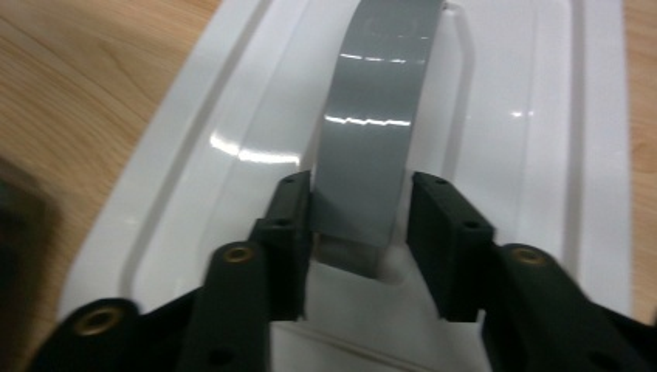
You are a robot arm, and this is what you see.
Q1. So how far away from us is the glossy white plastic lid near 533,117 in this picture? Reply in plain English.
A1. Seen from the camera, the glossy white plastic lid near 533,117 lies at a depth of 13.9 centimeters.

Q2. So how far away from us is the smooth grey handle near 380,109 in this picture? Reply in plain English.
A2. Seen from the camera, the smooth grey handle near 380,109 lies at a depth of 8.2 centimeters.

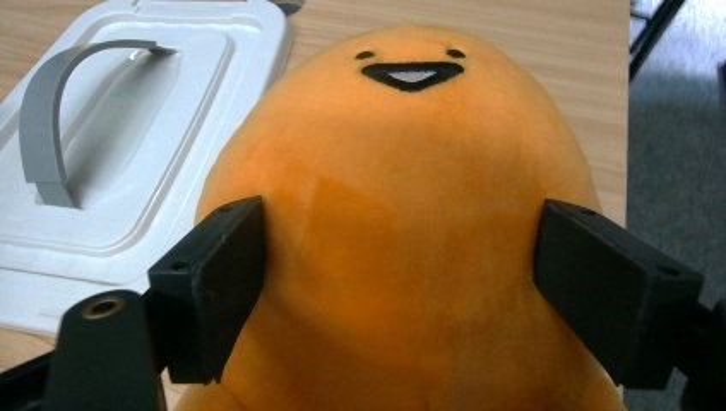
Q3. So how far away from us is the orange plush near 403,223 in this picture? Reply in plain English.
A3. Seen from the camera, the orange plush near 403,223 lies at a depth of 8.6 centimeters.

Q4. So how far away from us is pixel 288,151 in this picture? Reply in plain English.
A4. Seen from the camera, pixel 288,151 lies at a depth of 9.6 centimeters.

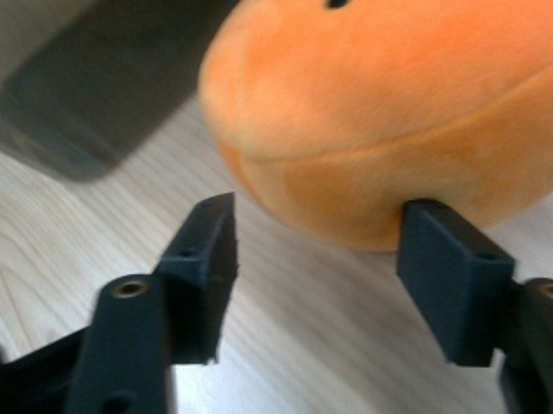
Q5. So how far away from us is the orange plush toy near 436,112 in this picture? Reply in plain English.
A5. Seen from the camera, the orange plush toy near 436,112 lies at a depth of 7.8 centimeters.

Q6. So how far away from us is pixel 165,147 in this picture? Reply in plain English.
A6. Seen from the camera, pixel 165,147 lies at a depth of 20.6 centimeters.

